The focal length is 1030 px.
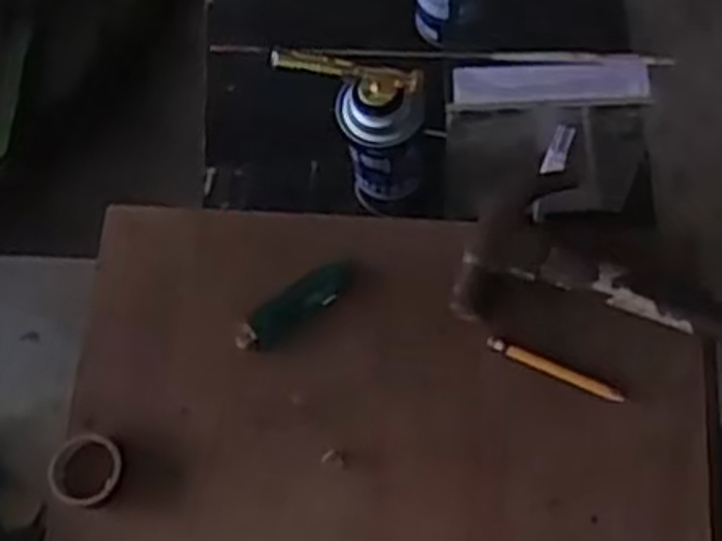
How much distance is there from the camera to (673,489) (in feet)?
2.165

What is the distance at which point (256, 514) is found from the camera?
0.680m

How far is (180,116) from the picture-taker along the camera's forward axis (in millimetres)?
1518

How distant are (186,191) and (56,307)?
81.1 cm

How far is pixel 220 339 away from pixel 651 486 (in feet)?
0.981

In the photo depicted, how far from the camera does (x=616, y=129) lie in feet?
2.499

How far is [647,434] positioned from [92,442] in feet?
1.168

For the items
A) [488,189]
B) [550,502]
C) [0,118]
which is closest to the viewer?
[550,502]

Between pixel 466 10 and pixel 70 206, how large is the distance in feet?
2.610

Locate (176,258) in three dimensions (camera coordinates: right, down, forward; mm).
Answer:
(-124, -10, 731)

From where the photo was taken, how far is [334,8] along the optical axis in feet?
3.246

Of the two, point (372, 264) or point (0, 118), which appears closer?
point (372, 264)

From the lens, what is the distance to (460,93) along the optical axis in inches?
28.73

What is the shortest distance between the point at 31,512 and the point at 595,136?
1.518ft

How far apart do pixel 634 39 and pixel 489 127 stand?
73.7cm

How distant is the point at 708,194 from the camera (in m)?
1.500

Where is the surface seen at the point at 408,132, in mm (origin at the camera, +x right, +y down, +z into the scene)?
(37, -108, 801)

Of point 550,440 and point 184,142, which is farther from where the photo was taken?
point 184,142

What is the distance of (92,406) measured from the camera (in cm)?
70.1

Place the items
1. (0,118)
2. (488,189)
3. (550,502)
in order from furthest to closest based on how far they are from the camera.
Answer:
(0,118), (488,189), (550,502)

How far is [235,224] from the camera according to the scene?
0.737 metres

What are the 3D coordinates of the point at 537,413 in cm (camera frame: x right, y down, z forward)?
(11.8, 9.5, 68.5)

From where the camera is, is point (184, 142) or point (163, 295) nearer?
point (163, 295)
